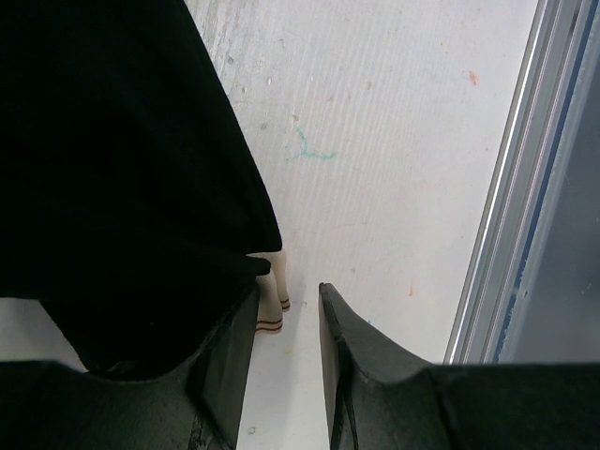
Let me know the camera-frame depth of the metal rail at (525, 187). 10.5 inches
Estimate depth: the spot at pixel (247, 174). 5.4 inches
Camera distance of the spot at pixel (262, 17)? 5.4 inches
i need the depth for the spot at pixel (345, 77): 6.4 inches
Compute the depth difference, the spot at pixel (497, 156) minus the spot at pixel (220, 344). 6.2 inches
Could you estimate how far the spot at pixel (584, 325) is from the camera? 15.4 inches
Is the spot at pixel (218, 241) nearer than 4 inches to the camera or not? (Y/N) N
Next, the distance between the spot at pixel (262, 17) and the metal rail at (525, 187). 8.9 inches
